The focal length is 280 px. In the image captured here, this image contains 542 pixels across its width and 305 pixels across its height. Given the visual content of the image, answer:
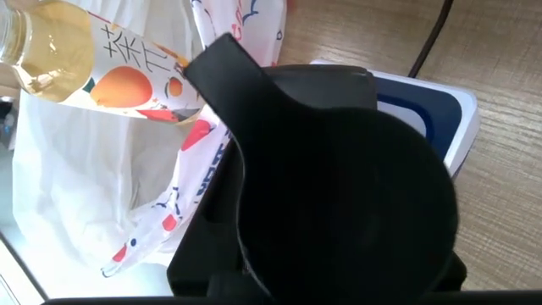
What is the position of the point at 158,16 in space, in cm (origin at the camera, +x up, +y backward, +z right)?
(14.1, -28.8, -11.6)

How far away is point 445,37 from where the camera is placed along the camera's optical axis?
0.619 feet

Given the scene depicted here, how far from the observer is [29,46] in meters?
0.165

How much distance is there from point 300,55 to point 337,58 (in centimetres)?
3.4

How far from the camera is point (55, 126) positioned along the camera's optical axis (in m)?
0.262

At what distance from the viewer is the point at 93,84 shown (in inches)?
7.55

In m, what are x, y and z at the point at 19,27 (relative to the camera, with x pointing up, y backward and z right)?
(0.073, -0.162, -0.148)

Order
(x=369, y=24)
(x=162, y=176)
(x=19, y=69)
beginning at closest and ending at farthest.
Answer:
(x=19, y=69)
(x=369, y=24)
(x=162, y=176)

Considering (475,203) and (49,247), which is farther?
(49,247)

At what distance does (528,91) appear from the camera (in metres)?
0.165

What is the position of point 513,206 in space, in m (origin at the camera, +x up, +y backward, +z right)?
(-0.033, -0.164, 0.147)

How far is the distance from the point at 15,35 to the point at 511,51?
300 millimetres

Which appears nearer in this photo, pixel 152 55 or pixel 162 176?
pixel 152 55

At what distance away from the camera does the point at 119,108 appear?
8.66 inches

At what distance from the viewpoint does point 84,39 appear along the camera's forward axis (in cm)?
18.5

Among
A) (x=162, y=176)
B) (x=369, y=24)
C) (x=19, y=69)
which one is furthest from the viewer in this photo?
(x=162, y=176)

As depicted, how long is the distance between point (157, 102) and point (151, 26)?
10.6cm

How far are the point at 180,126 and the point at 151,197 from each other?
92 millimetres

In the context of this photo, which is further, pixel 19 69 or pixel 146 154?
pixel 146 154

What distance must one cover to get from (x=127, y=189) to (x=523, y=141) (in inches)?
14.40

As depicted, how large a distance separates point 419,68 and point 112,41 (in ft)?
0.730

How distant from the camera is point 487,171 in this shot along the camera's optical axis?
0.562ft

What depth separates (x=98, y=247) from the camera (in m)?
0.273
